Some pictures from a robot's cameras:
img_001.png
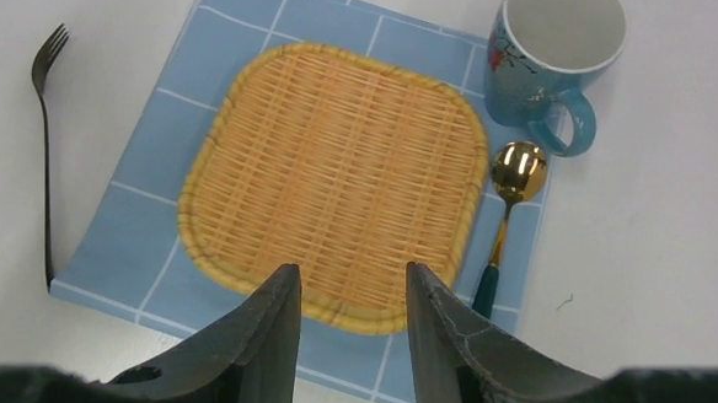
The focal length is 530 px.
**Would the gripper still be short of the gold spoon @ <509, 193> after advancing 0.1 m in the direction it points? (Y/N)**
Y

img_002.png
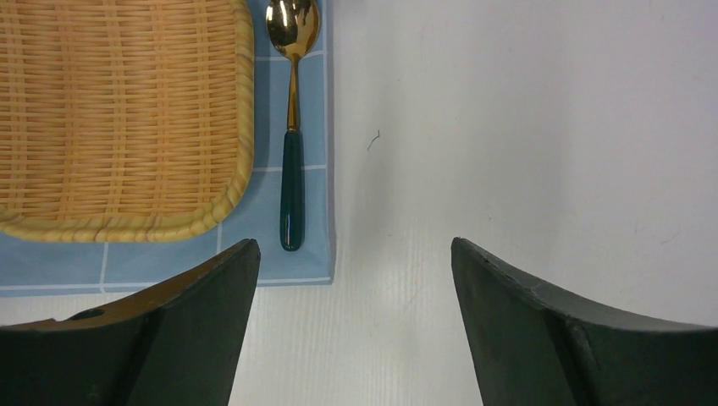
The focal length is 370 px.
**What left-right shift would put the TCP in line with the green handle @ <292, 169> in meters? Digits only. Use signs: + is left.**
0.044

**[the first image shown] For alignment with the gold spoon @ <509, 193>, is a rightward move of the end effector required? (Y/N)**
Y

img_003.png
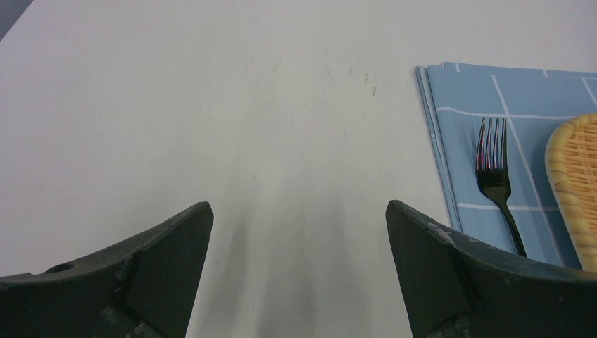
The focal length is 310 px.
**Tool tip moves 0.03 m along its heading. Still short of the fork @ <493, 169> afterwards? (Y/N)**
Y

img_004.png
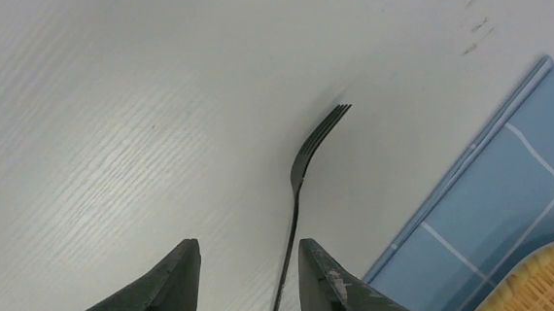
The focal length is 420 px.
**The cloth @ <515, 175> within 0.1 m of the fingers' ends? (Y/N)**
N

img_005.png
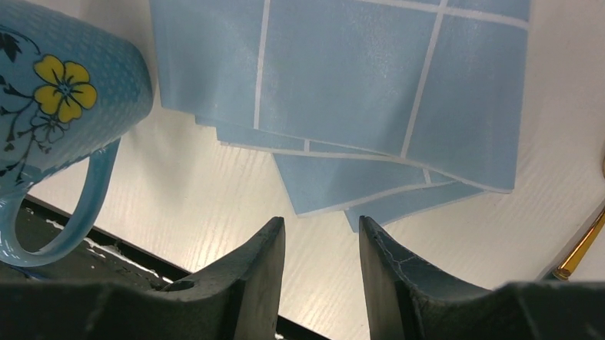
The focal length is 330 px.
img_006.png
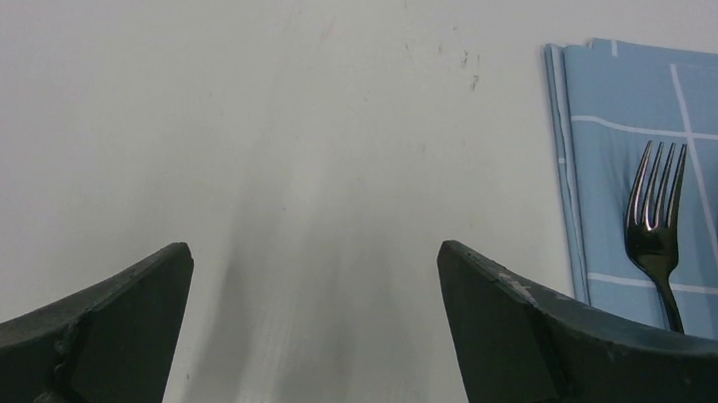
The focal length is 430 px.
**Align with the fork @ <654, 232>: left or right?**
right

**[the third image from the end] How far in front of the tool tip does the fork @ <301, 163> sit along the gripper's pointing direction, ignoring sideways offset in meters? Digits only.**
0.103

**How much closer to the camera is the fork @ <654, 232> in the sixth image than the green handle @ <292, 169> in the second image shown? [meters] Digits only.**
0.061

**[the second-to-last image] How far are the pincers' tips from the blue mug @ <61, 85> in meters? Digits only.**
0.116

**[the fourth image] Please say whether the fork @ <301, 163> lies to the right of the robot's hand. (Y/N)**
Y

